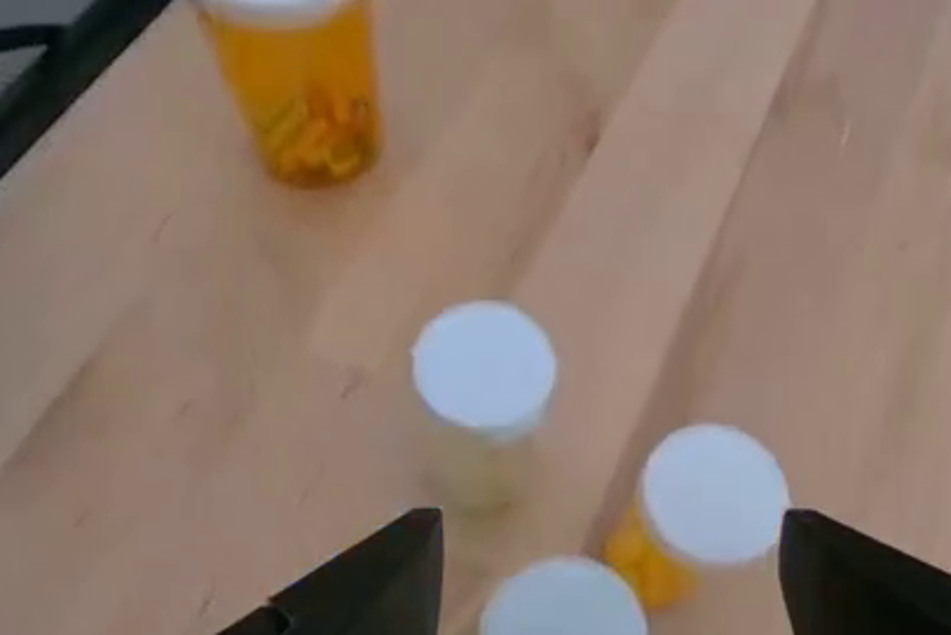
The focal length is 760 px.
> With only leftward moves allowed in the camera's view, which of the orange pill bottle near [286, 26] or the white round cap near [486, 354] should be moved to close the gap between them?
the white round cap
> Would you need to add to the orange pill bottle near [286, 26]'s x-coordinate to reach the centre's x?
yes
